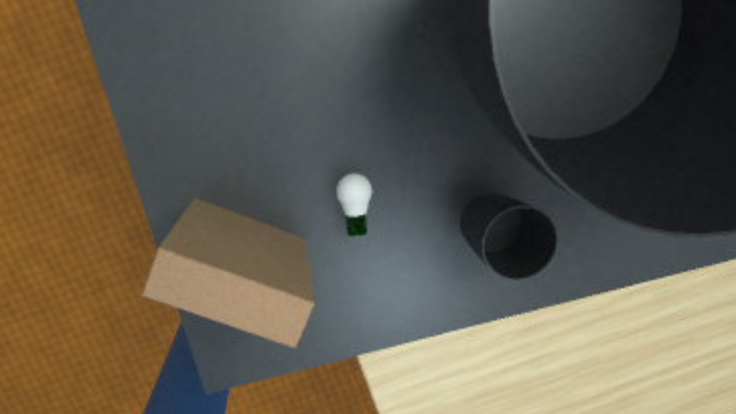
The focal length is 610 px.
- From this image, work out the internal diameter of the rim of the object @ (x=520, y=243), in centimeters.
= 5.4
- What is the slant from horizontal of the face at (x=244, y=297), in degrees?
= 0
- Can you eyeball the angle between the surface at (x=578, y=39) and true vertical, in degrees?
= 90
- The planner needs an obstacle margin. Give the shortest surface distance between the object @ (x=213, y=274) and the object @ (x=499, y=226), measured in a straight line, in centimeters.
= 12.6
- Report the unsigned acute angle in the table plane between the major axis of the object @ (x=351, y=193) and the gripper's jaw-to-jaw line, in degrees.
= 85
